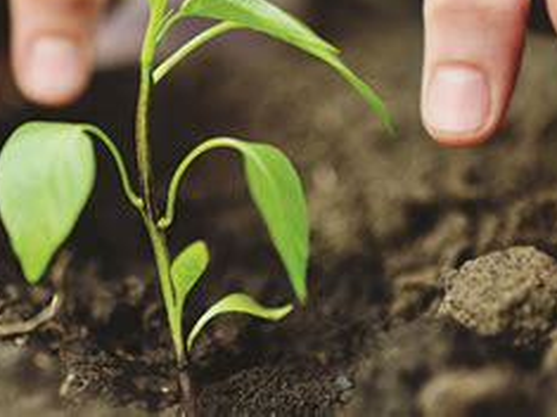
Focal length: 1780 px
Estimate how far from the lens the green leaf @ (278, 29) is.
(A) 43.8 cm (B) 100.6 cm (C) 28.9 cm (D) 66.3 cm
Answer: A
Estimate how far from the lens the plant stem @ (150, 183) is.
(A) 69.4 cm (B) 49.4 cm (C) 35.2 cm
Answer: B
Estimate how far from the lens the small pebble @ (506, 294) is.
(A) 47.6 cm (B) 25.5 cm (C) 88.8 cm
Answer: A
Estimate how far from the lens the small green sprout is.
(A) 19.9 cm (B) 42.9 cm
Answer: B
